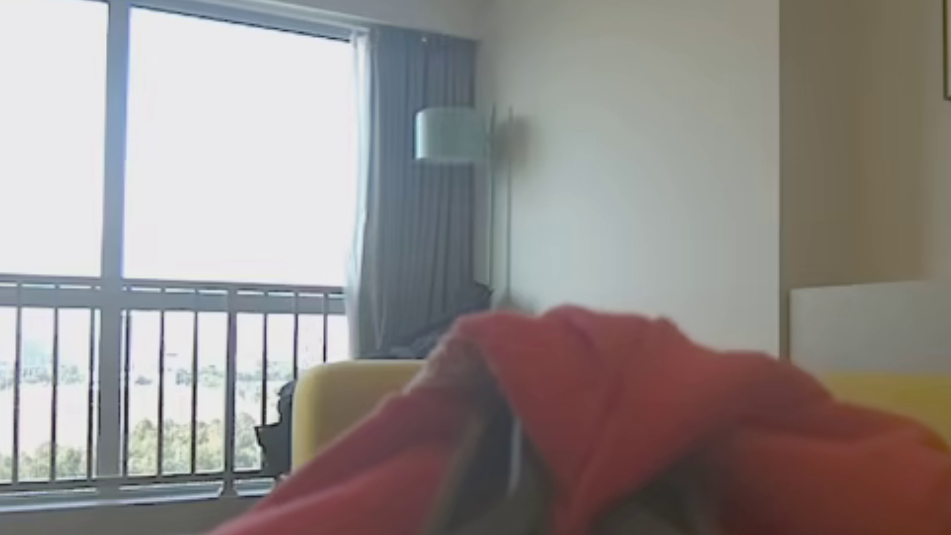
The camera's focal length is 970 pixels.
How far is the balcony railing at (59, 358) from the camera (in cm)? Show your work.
Physical size ≈ 75.4 cm
Endpoints: (55, 493), (62, 278)
Size in the image = √((62 − 55)² + (493 − 278)²) = 215 px
Depth = focal length × physical size / size in the image = 970 × 75.4 / 215 = 340.2 cm
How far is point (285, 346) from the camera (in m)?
3.814
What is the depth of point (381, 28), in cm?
389.8
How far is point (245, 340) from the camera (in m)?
3.739
